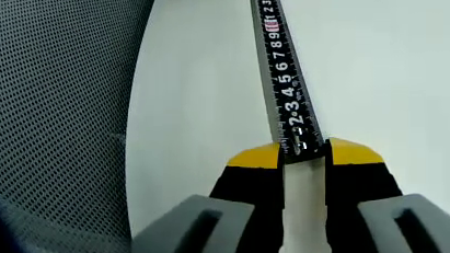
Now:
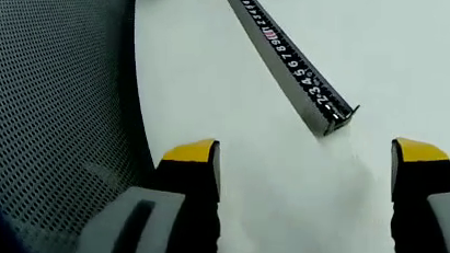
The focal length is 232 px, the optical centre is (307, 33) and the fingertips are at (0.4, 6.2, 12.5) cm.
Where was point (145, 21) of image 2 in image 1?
[159, 16]
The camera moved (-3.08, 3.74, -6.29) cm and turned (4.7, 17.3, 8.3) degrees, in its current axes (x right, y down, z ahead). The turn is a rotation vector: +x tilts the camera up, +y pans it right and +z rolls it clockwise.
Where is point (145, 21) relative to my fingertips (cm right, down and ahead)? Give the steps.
Same point in image 1: (159, 16)
Lens distortion: large, but it has little effect on this depth
Without the rotation = (159, 16) rotated by (-4.7, -17.3, -8.3) degrees = (32, 67)
Parallax in x = 32 - 145 = -113 px
Pixels from centre = 32 - 307 = -275 px
Depth = (focal length · move right - pixels from centre · move ahead) / parallax = (232 · (-3.08) - (-275) · (-6.29)) / (-113) = (-714.56 - 1729.75) / (-113) = -2444.31 / (-113) = 21.6 cm
Right of the camera ≈ -18.4 cm
Down from the camera ≈ -1.4 cm
Offset = (right, down, depth) - fingertips = (-18.4, -1.4, 21.6) - (0.4, 6.2, 12.5) = (-18.8, -7.6, 9.1) cm
Between the fingers? no
